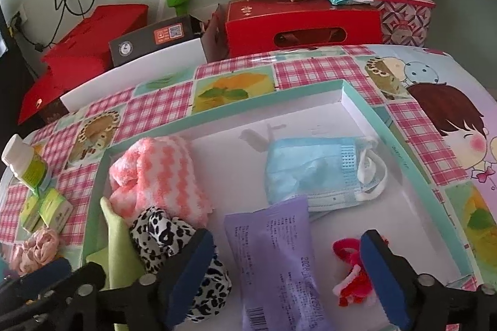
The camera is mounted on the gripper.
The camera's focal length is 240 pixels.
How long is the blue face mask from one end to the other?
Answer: 10.0 centimeters
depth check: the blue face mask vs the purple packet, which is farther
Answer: the blue face mask
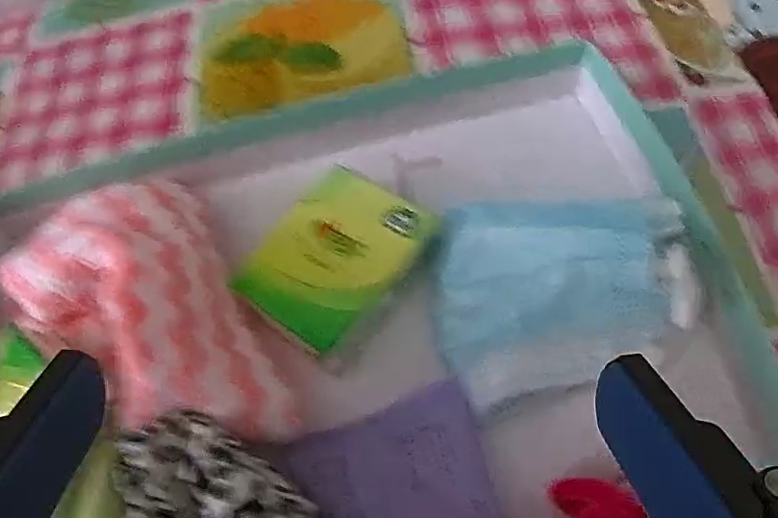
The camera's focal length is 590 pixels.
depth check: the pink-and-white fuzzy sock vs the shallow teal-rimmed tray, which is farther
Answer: the shallow teal-rimmed tray
